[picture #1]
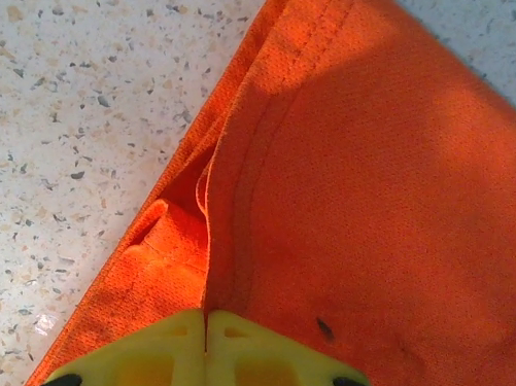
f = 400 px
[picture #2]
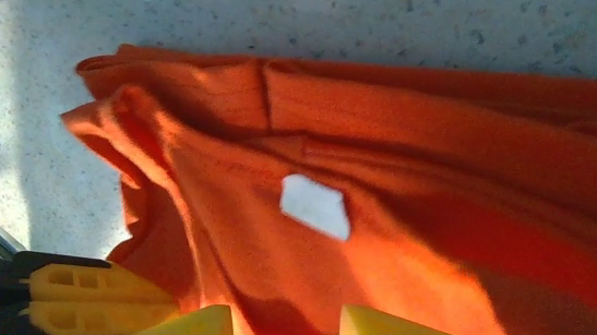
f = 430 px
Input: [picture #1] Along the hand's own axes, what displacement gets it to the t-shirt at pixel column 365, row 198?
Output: right 58 mm, up 2 mm, forward 63 mm
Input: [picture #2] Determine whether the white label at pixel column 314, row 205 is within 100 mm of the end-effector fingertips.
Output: yes
